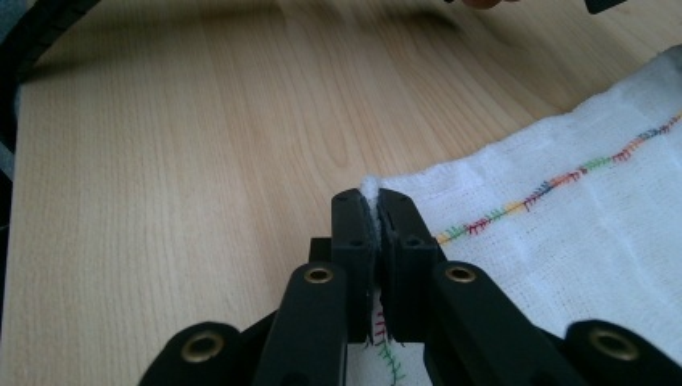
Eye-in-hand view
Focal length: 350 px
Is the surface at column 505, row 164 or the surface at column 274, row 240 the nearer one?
the surface at column 274, row 240
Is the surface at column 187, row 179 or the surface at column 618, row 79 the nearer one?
the surface at column 187, row 179
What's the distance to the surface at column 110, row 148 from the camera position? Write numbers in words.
six inches
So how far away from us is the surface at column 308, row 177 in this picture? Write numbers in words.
six inches
